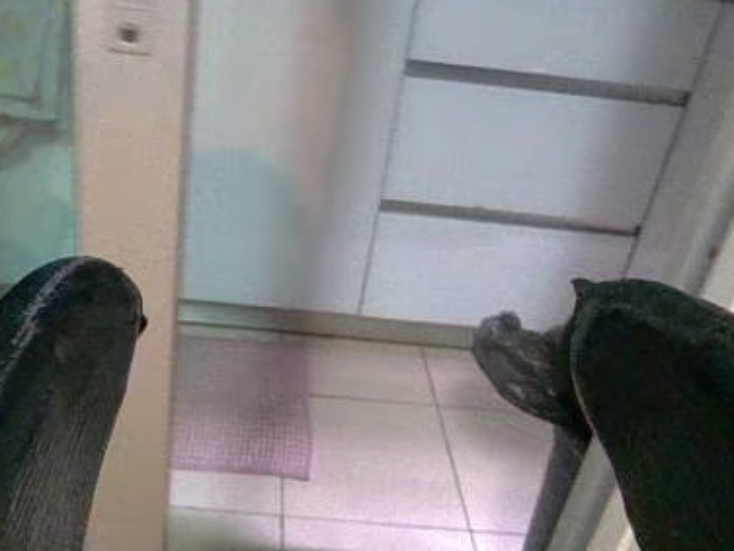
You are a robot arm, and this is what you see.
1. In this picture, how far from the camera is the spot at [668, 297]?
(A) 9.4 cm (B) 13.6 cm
A
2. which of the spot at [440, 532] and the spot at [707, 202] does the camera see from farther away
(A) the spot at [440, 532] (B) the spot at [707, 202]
A
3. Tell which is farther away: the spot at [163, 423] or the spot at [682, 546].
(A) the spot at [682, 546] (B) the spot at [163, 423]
B
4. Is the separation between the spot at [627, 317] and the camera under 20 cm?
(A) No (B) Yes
B
